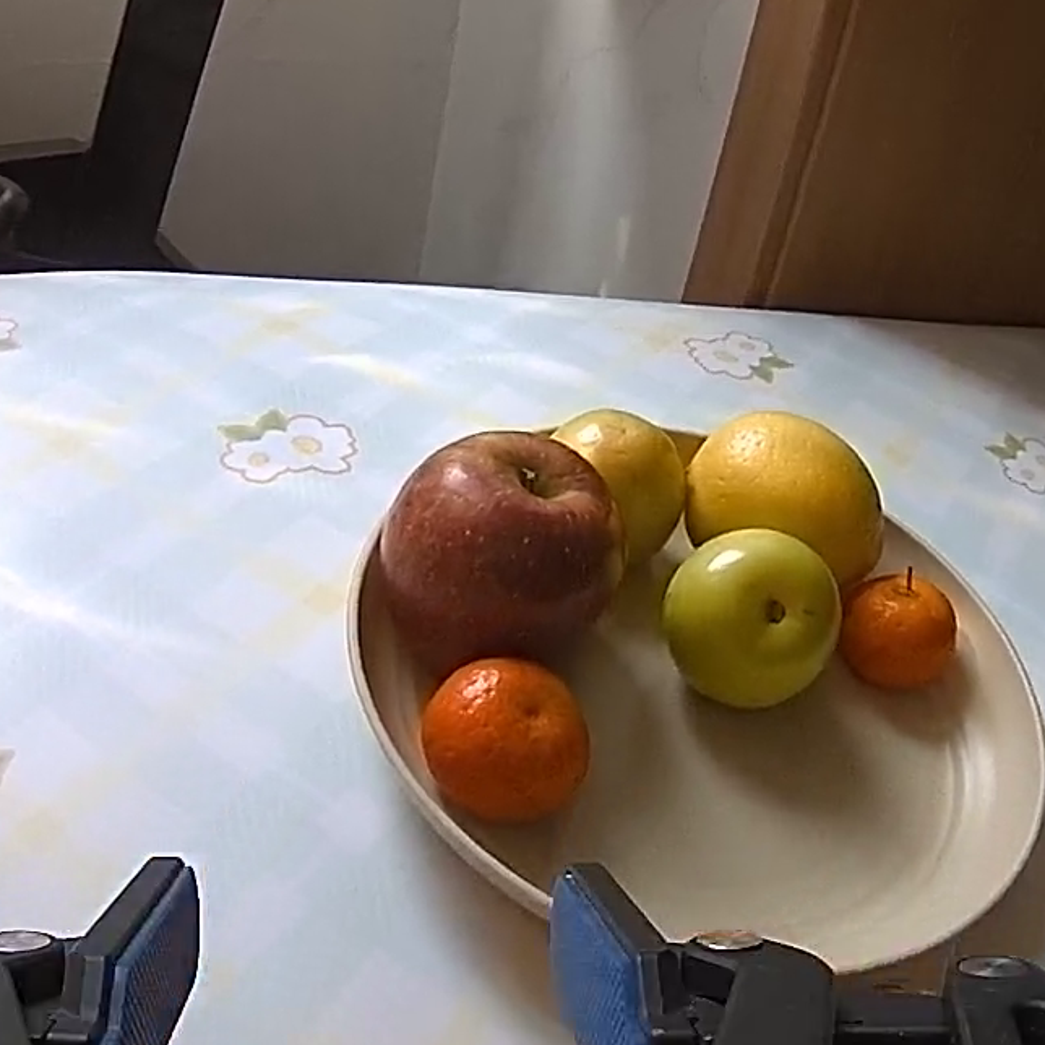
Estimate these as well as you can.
Operator: Does dragging the beige plate at (855, 823) leftward take it away from the middle of the image?
Robot: no
Operator: After a quarter turn to the left, which edge would the beige plate at (855, 823) be closer to, the bottom or top?
Robot: top
